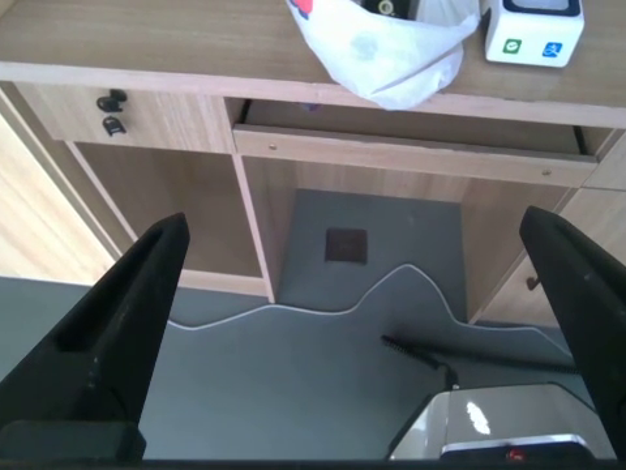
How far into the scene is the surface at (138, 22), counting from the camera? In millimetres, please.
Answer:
595 mm
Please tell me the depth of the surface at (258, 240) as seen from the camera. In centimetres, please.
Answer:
90.3 cm
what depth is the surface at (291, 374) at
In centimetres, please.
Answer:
106.0 cm
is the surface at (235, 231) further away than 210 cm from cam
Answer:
no
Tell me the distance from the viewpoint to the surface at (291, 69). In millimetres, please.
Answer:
534 mm
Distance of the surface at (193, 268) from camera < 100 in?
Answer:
yes
